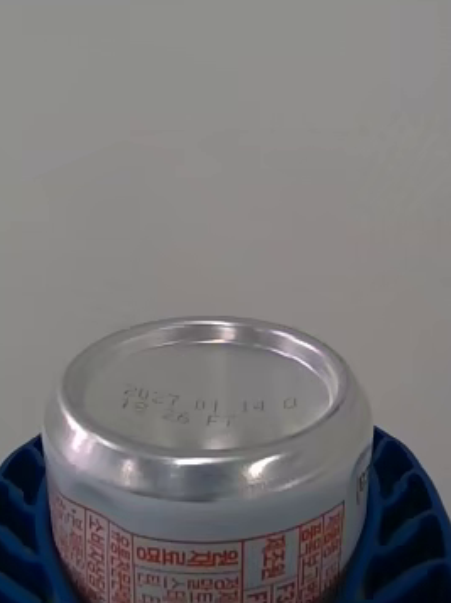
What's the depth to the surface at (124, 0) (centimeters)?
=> The distance between the lens and the surface at (124, 0) is 23.6 cm.
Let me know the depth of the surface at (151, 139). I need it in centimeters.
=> From where the picture was taken, the surface at (151, 139) is about 25.4 cm away.
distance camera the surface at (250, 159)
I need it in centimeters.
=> From where the picture was taken, the surface at (250, 159) is about 24.7 cm away.
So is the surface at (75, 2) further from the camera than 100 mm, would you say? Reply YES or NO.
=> YES
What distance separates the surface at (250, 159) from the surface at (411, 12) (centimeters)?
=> The 3D distance between the surface at (250, 159) and the surface at (411, 12) comes to 7.5 cm.
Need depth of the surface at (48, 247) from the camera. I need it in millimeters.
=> In this image, the depth of the surface at (48, 247) is roughly 284 mm.
